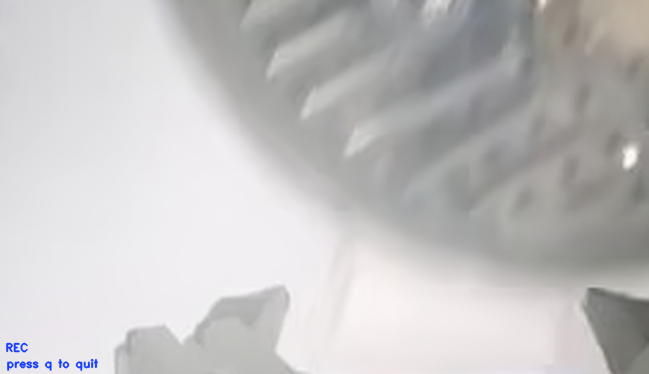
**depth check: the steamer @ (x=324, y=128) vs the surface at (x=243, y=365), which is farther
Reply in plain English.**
The steamer @ (x=324, y=128), I'd say.

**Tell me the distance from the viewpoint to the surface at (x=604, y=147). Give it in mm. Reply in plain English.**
Around 341 millimeters.

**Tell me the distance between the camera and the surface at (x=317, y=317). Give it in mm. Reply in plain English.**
476 millimeters or so.

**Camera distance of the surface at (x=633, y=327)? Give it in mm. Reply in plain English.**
Approximately 192 millimeters.

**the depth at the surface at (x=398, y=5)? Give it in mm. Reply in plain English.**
The surface at (x=398, y=5) sits about 341 millimeters away.

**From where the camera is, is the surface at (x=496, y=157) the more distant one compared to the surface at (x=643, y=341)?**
yes

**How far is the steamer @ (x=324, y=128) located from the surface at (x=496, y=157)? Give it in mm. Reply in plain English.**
Close to 76 millimeters.

